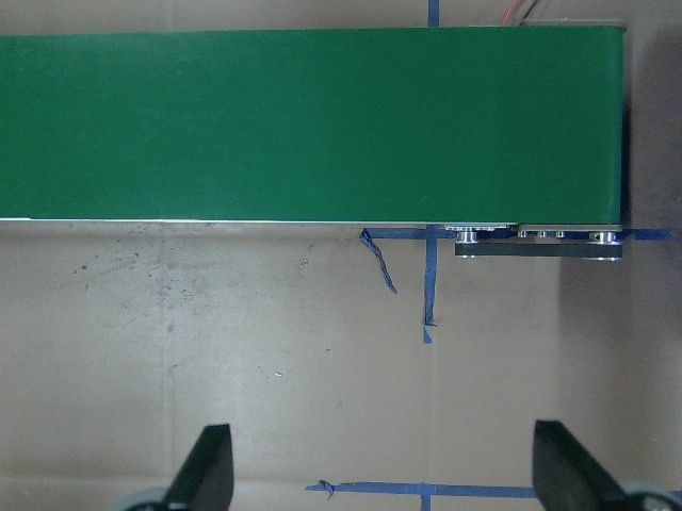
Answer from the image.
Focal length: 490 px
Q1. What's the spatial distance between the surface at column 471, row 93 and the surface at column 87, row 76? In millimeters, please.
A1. 304 mm

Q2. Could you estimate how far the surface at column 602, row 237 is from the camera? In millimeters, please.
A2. 375 mm

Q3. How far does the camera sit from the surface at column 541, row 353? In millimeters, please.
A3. 453 mm

